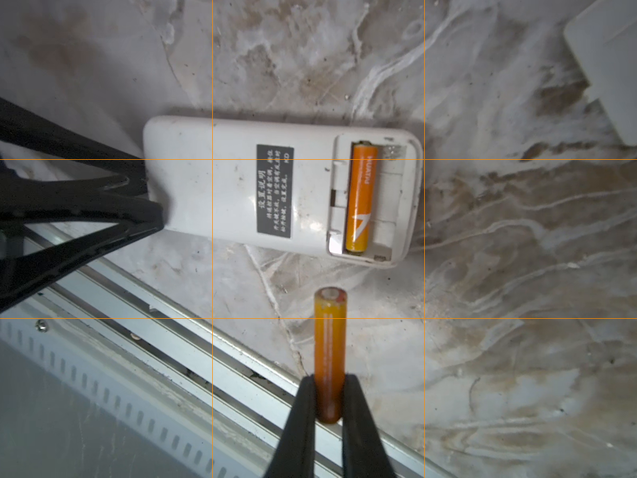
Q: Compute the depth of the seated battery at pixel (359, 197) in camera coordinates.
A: 10.8 cm from the camera.
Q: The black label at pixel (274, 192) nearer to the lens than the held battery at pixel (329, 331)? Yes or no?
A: No
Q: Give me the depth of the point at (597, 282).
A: 10.9 cm, roughly.
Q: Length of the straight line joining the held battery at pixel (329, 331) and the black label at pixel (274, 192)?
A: Around 6.4 cm.
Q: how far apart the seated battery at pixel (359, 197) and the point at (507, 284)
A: It's about 7.9 cm.
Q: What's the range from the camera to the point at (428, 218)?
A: It's 12.2 cm away.
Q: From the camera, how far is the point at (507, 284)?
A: About 12.0 cm.
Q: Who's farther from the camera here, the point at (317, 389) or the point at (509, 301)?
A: The more distant is the point at (509, 301).
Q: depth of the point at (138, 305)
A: Looks like 19.1 cm.
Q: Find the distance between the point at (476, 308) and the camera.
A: Close to 12.6 cm.
